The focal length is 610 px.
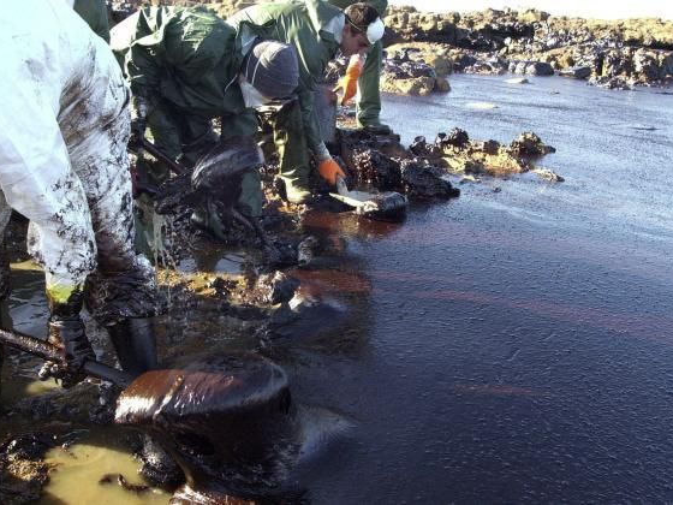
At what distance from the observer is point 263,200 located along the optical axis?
200 inches

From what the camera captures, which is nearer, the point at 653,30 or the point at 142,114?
the point at 142,114

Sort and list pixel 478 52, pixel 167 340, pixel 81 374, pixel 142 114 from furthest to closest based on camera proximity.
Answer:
pixel 478 52 > pixel 142 114 > pixel 167 340 > pixel 81 374

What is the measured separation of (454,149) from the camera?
6620 millimetres

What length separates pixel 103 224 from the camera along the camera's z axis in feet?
7.43

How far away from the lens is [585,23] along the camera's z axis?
30.2 metres

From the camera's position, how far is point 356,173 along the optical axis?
5.68 metres

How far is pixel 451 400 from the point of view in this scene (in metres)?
2.44

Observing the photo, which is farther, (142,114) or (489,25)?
(489,25)

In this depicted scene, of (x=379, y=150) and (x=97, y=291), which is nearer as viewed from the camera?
(x=97, y=291)

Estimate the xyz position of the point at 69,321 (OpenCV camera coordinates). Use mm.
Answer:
(-907, 234, 2034)

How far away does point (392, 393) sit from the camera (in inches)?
97.4

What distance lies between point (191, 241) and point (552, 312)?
8.12ft

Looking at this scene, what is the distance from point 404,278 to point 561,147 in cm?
446

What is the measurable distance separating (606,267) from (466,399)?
6.17 feet

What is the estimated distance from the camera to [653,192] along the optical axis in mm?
5634

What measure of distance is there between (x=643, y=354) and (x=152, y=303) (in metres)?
2.28

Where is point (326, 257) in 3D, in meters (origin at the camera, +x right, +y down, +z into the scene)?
(-0.07, 0.04, 3.94)

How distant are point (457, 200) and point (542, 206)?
0.69 metres

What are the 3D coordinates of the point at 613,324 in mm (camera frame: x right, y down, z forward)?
(1425, 368, 3166)

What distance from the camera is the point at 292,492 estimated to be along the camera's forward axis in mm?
1999

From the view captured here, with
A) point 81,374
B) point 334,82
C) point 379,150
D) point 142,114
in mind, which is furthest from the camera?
point 334,82

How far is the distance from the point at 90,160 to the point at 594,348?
239 cm
